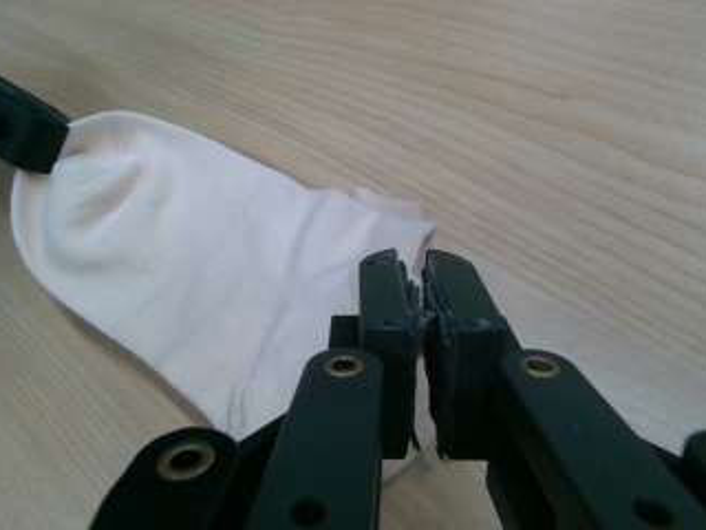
**What's the range from the camera to the surface at [270, 290]? In cm, please. A rough figure will do.**
16 cm.

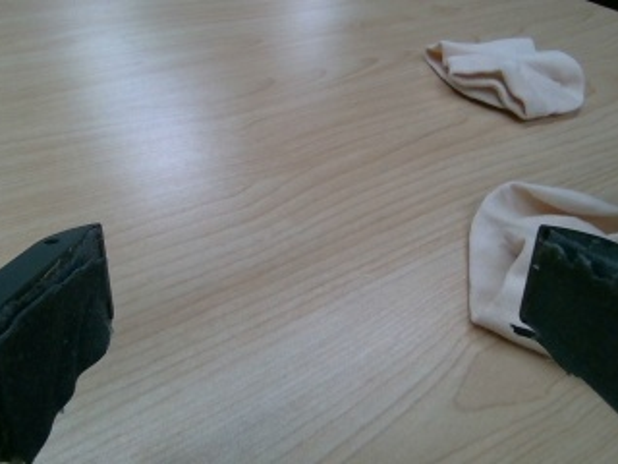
**What's the range from the camera to the surface at [559, 391]? In cm, please. A rough figure will do.**
15 cm.

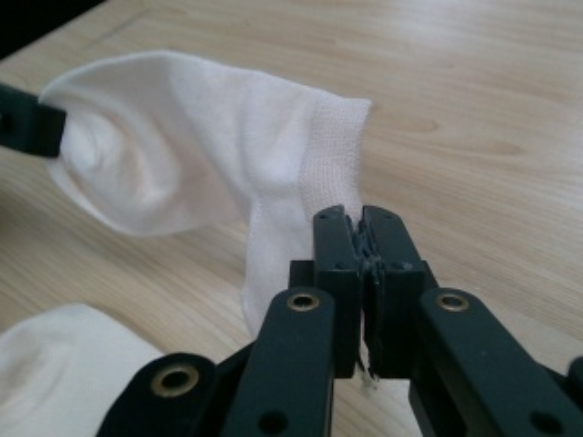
**What's the range from the camera to the surface at [281, 119]? In cm, please. A rough figure will do.**
12 cm.

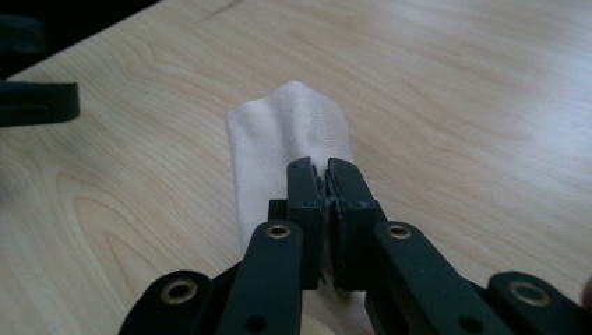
**What's the range from the camera to the surface at [88, 200]? In cm, please. A rough figure will do.**
19 cm.

